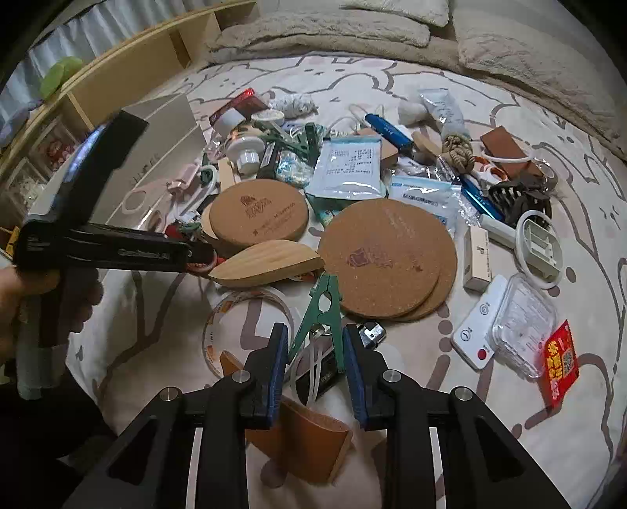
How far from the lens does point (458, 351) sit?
153mm

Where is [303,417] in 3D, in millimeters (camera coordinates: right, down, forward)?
(-6, 71, 102)

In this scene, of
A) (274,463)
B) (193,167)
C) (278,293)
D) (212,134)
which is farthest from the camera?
(212,134)

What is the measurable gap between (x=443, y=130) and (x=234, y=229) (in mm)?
315

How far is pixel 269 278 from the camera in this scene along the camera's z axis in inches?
7.34

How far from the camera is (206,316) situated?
0.655ft

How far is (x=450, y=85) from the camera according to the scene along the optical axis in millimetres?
371

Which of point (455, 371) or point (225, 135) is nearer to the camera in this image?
point (455, 371)

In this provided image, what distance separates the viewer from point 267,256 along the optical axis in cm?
18.8

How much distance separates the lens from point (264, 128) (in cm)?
30.9

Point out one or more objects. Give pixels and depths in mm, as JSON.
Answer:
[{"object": "green clothespin", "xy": [319, 317], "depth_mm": 124}]

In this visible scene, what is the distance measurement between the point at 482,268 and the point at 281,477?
22.3cm

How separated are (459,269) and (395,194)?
88 millimetres

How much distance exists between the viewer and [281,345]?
0.103 m

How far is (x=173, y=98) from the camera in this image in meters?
0.246

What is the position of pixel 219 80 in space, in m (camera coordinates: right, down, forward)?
(-0.304, -0.596, 0.544)

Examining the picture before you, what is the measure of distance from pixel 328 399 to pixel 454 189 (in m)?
0.203

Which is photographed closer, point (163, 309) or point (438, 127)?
point (163, 309)
